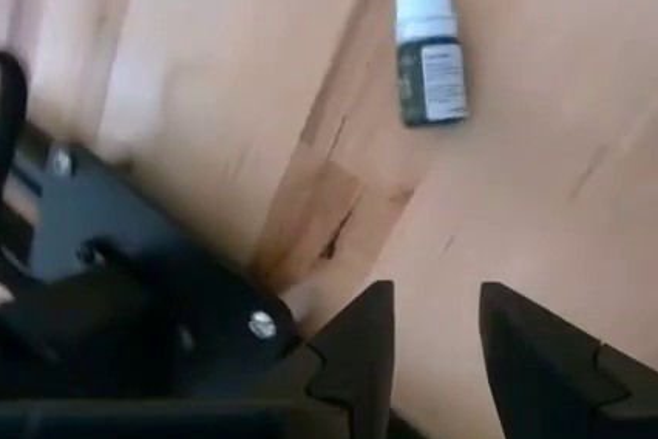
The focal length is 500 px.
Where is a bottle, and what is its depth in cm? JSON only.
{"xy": [431, 37], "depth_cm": 14.6}
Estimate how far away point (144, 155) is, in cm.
21.5
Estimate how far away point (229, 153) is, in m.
0.197
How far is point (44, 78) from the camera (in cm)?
22.8
